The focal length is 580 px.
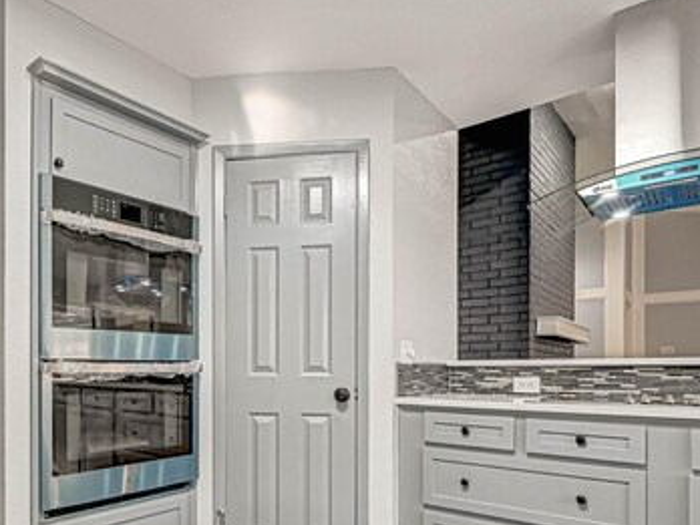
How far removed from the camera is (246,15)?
2563 mm

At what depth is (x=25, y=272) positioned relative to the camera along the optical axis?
214 cm

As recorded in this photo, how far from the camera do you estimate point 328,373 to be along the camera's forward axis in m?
2.87

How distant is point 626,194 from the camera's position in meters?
2.74

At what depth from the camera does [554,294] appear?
13.4 feet

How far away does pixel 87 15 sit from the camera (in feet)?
8.09

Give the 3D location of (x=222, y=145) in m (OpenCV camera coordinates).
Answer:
(-0.67, -0.59, 3.00)

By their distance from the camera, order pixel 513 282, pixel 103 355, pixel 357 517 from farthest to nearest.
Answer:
pixel 513 282 → pixel 357 517 → pixel 103 355

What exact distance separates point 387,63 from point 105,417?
7.11ft

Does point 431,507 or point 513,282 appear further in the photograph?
point 513,282

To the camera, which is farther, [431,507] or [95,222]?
[431,507]

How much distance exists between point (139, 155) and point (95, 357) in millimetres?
969

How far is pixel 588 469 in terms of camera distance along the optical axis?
2.46 metres

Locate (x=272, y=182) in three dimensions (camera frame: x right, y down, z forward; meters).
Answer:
(-0.41, -0.40, 2.99)

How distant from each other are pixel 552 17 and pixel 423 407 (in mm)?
1824

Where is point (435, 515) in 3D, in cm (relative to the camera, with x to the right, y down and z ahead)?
(40, 122, 278)

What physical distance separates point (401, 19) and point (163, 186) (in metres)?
1.30

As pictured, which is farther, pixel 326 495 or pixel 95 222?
pixel 326 495

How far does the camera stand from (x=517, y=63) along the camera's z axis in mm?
3169

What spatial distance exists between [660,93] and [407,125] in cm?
109

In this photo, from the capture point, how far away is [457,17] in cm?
273

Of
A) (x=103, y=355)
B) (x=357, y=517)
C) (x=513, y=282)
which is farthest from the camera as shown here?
(x=513, y=282)

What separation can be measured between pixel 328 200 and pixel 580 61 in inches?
55.0
